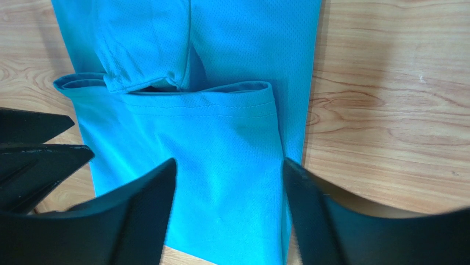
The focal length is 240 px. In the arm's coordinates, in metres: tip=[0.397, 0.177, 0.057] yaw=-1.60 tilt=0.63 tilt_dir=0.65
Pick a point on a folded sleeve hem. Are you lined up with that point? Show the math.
Folded sleeve hem: pixel (193, 99)
Where the gripper would land if lowered straight down: (242, 147)
Gap right in the image: about -0.033 m
Gap up in the image: about 0.031 m
Image right, in the arm's axes = (cos(yaw), sin(yaw)) = (cos(-1.60), sin(-1.60)) = (-0.029, -1.000)
Image up, in the arm's axes = (-sin(yaw), cos(yaw)) = (1.000, -0.029)
Move = gap right * image right + gap up * image up = -0.033 * (-0.029, -1.000) + 0.031 * (1.000, -0.029) = (0.032, 0.032) m
Goal = tip + move = (0.397, 0.177) + (0.032, 0.032) = (0.429, 0.209) m
Length of the move = sqrt(0.032^2 + 0.032^2) = 0.045 m
Lined up (within 0.02 m)? 0.045 >= 0.02, so no
